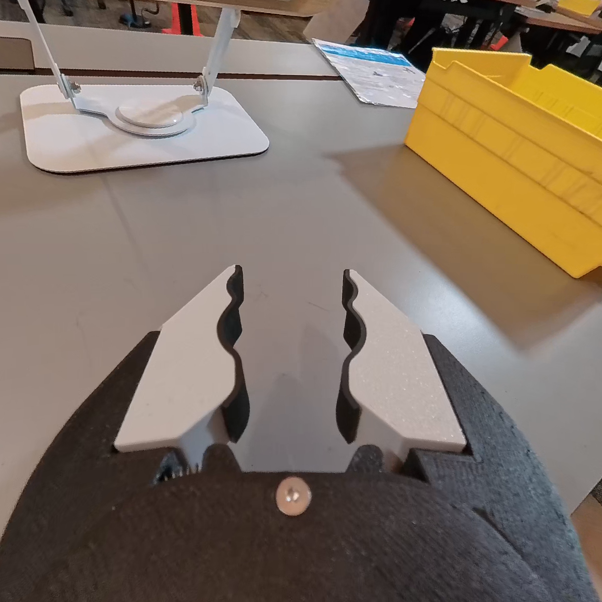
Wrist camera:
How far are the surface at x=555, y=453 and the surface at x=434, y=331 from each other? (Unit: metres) 0.101 m.
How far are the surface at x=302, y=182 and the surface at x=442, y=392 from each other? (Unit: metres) 0.281 m.
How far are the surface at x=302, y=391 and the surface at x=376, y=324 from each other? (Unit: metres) 0.100 m.
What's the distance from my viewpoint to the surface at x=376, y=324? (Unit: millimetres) 96 mm.
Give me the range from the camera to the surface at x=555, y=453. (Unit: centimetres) 18.8 cm.
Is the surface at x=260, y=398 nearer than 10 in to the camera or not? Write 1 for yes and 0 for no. 1
